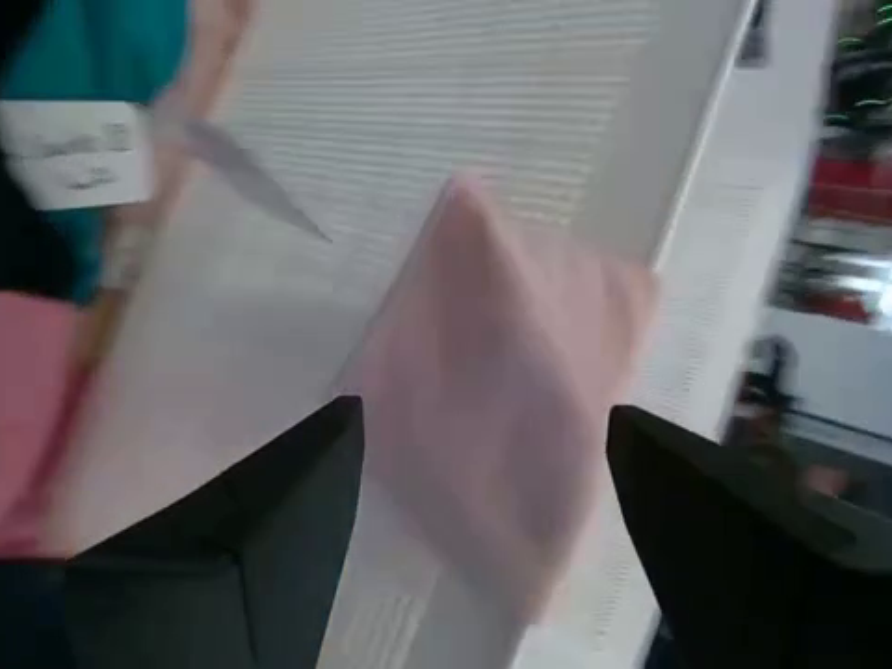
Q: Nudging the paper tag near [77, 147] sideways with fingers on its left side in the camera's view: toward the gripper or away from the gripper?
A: toward the gripper
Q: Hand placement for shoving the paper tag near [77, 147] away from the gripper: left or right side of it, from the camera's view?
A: right
